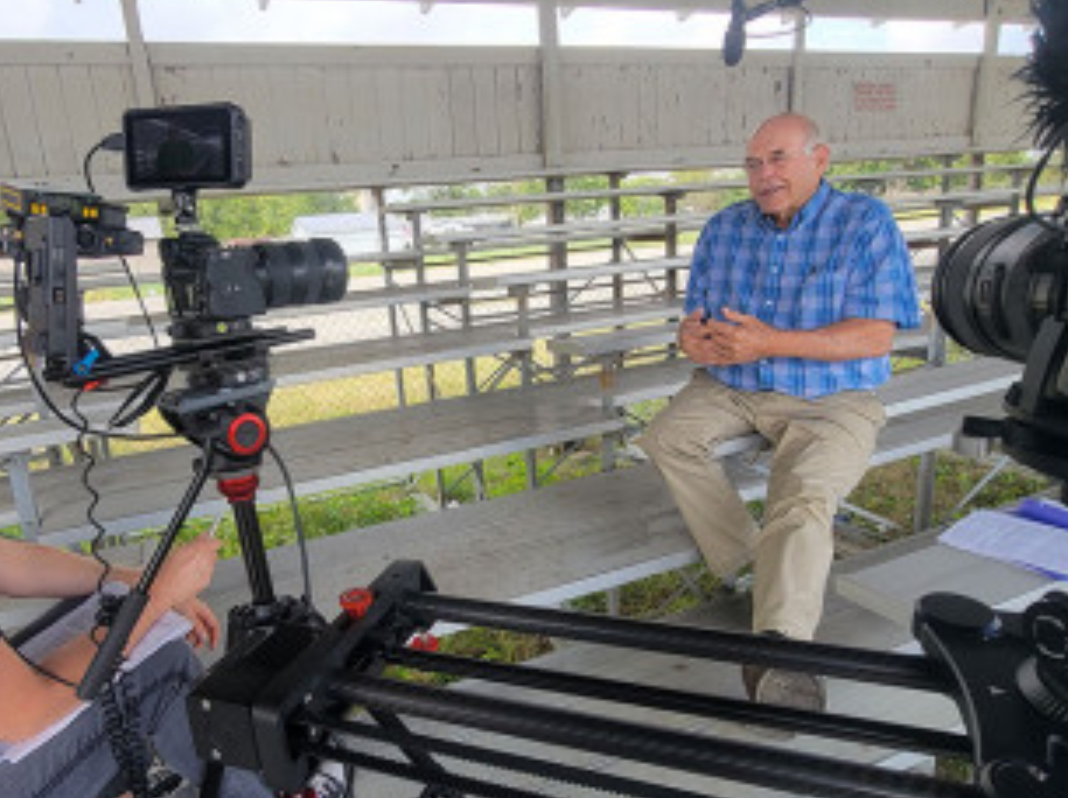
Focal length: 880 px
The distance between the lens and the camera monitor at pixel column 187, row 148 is 86.8 centimeters.
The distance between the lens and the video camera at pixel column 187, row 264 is 86.5 centimeters.
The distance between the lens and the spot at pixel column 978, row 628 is 55.0 centimeters.
